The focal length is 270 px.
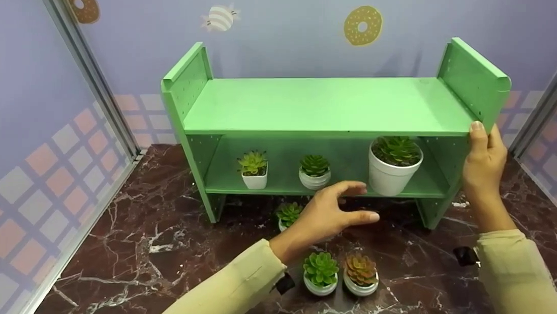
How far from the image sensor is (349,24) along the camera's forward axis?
2.047 ft

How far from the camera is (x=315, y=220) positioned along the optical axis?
0.393 meters

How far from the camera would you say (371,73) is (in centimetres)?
69.4

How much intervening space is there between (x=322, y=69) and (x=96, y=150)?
664 mm

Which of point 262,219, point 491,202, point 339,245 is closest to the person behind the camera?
point 491,202

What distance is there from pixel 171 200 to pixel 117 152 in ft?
0.987

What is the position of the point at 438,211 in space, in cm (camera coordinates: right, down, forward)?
(32.9, 11.1, 54.2)

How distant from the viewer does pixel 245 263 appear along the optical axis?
1.207 ft

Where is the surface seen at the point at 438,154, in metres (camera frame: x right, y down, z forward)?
(0.353, -0.005, 0.579)

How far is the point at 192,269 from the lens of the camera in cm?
55.3

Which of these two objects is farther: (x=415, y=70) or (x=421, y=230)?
(x=415, y=70)

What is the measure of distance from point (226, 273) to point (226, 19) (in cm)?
55.5

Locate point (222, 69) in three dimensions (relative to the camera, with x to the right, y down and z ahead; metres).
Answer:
(-0.151, -0.235, 0.721)

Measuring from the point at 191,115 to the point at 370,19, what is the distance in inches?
18.17

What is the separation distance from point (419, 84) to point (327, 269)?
410mm

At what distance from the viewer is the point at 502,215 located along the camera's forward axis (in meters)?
0.379

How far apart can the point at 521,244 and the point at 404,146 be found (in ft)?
0.674

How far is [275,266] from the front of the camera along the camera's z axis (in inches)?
14.49

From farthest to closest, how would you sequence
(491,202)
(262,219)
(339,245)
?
1. (262,219)
2. (339,245)
3. (491,202)

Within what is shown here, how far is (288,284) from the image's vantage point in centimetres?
42.1

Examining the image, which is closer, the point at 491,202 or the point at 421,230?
the point at 491,202

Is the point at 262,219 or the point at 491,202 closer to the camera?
the point at 491,202

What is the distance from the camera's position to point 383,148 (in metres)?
0.461
